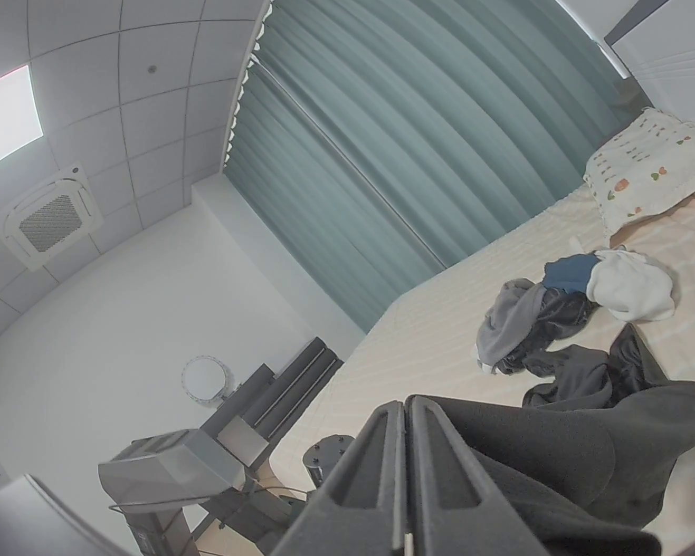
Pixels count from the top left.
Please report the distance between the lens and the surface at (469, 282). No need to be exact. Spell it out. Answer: four feet
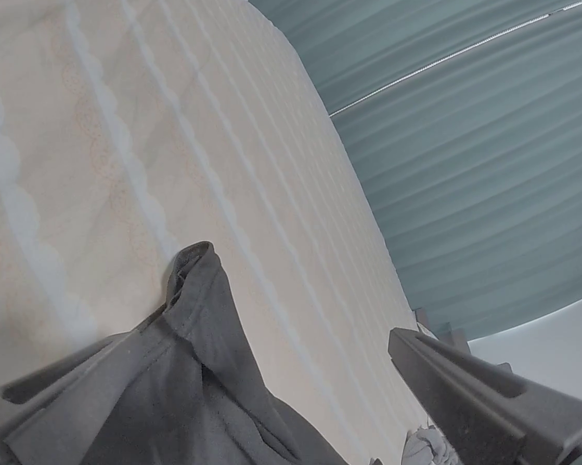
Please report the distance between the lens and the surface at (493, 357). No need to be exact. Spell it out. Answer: five feet
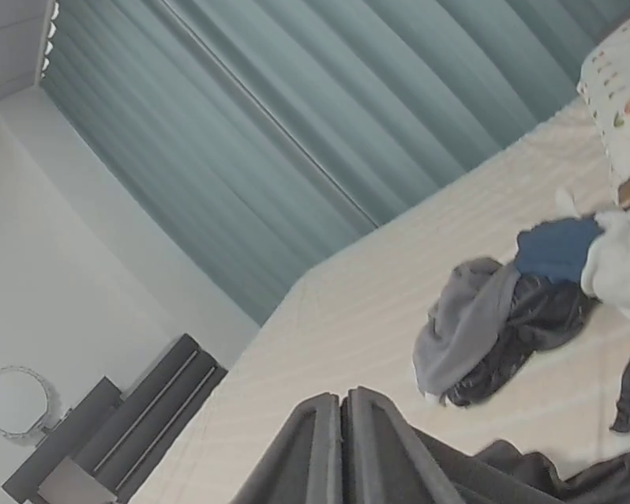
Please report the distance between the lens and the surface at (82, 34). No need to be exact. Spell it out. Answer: eight feet
